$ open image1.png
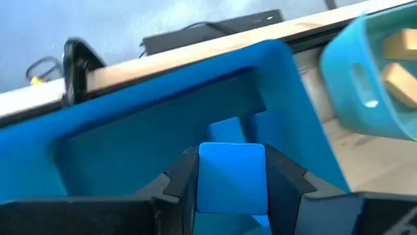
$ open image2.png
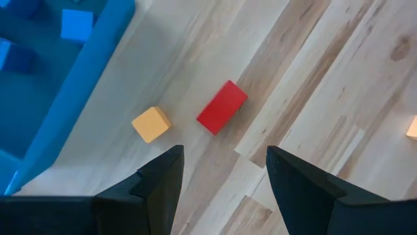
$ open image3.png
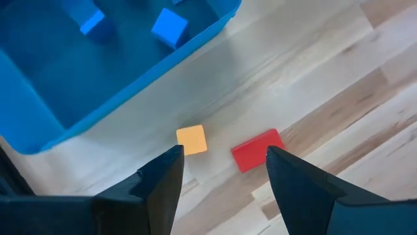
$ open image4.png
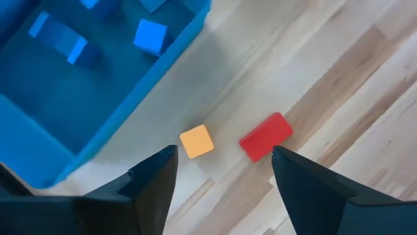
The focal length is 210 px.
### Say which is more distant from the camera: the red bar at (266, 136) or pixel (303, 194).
the red bar at (266, 136)

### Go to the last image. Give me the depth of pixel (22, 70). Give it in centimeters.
25.8 cm

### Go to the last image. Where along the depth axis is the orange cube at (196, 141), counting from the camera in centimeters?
23.1 cm

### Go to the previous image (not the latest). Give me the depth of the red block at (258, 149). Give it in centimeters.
25.1 cm

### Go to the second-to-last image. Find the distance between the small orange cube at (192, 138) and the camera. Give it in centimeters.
23.1 cm

